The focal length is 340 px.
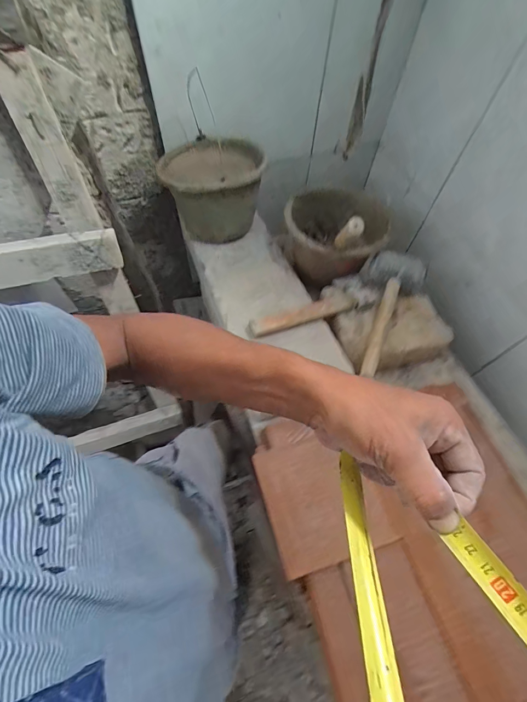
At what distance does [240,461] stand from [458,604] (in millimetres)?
1013

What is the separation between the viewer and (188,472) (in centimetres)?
56.3

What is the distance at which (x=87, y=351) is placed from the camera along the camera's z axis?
26.4 cm

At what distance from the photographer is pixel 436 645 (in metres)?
0.455

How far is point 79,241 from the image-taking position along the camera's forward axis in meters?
0.599

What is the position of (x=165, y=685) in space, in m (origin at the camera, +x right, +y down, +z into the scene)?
(-0.065, 0.220, 0.220)

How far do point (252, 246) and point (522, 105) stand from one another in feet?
1.971

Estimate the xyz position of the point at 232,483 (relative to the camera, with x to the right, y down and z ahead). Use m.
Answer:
(-0.128, 0.539, 1.361)

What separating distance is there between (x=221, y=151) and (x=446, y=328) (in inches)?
25.22

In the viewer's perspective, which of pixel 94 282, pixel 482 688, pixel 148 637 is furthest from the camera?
pixel 94 282

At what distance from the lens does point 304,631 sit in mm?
1091

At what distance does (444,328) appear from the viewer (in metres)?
0.722

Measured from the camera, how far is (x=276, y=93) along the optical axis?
0.832m

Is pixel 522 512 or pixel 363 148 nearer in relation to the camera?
pixel 522 512

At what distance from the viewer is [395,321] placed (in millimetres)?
718

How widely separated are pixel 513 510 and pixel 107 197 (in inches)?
44.04

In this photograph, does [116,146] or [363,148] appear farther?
[363,148]

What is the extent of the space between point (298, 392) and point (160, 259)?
1.018 meters

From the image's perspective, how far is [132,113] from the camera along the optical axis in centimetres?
73.0

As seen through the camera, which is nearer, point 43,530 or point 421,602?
point 43,530

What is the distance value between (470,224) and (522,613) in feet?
2.776

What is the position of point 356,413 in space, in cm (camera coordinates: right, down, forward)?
(5.8, 3.9, 20.9)

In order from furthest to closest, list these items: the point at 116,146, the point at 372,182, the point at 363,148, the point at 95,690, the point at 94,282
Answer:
1. the point at 372,182
2. the point at 363,148
3. the point at 116,146
4. the point at 94,282
5. the point at 95,690
